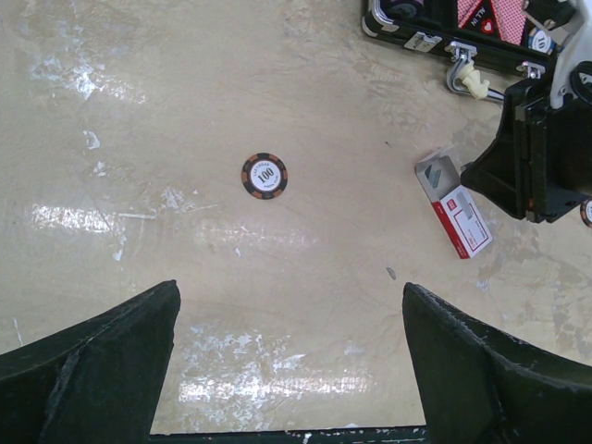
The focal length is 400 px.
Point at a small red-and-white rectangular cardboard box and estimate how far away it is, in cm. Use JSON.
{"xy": [454, 205], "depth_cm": 39.3}
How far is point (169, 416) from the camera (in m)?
0.298
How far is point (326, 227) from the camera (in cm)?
35.7
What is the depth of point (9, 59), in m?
0.279
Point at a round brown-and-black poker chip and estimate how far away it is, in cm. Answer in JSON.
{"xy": [264, 171], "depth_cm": 33.9}
